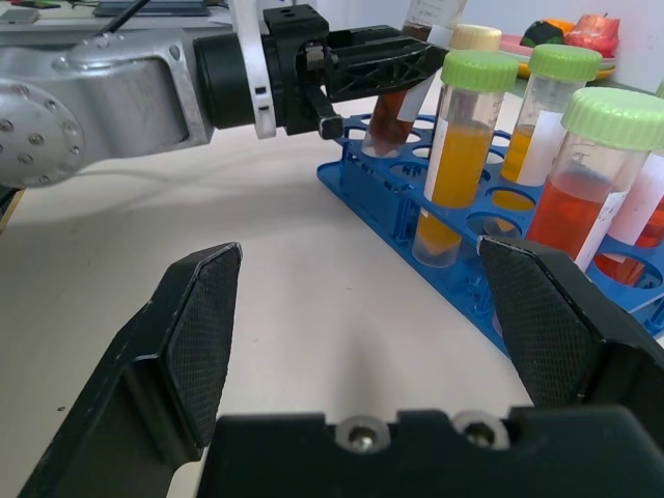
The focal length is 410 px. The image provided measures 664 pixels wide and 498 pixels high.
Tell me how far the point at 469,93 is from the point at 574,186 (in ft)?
0.22

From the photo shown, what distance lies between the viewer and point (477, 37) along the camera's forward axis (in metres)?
0.24

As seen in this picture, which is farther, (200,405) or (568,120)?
(568,120)

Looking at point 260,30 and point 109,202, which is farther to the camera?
point 109,202

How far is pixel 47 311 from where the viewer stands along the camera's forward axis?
0.20 metres

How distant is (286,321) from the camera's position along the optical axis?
0.21 metres

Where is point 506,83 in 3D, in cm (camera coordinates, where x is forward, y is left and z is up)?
(18.4, -8.2, 7.5)

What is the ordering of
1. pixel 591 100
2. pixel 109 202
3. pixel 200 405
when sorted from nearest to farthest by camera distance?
1. pixel 200 405
2. pixel 591 100
3. pixel 109 202

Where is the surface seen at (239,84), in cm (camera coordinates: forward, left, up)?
(20.8, 4.5, 8.4)

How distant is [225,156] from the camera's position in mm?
359

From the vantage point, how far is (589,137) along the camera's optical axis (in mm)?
137

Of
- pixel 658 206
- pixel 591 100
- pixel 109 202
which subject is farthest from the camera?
pixel 109 202

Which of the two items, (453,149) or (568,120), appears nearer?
(568,120)

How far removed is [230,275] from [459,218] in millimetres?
151

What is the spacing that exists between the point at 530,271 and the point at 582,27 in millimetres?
701

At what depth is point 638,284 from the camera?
0.20 meters

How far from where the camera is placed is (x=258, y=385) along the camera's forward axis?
6.91 inches

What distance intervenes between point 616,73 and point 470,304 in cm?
60.0

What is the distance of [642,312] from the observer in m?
0.20

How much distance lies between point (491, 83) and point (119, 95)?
173 mm

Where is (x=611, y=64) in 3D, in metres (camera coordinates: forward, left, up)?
(0.602, -0.424, 0.276)

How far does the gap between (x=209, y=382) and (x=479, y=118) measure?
17.5 centimetres

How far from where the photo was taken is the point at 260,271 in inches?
9.24
